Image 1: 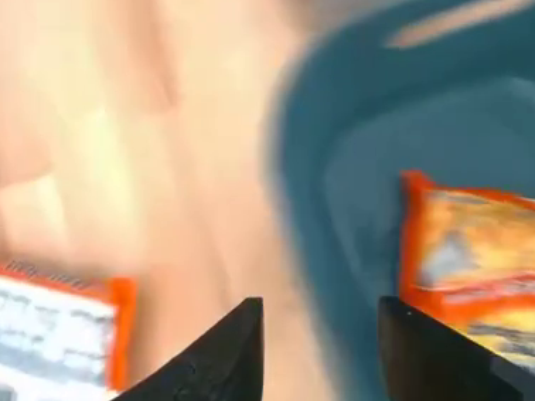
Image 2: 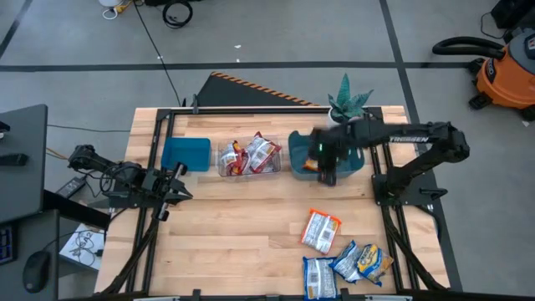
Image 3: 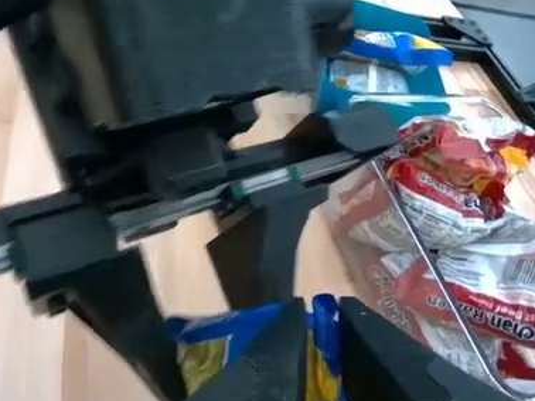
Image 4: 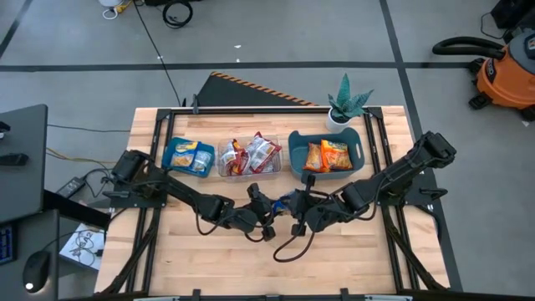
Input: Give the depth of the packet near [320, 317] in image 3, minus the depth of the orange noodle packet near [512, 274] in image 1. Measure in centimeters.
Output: -14.6
